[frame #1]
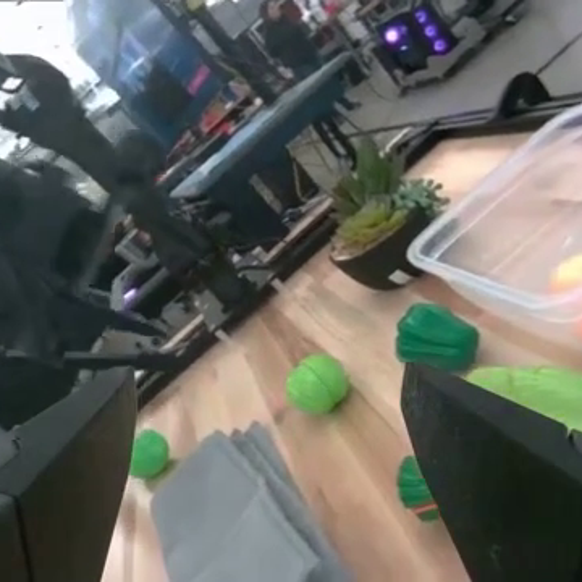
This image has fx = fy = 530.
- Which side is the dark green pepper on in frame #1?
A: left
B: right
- B
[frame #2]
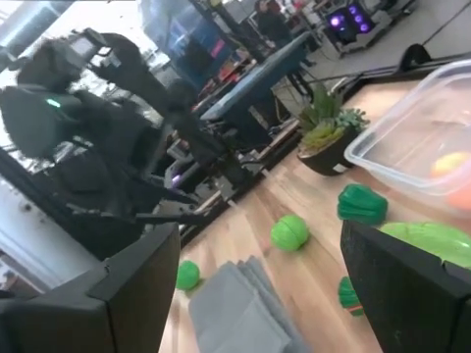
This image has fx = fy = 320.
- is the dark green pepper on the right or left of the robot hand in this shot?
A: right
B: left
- A
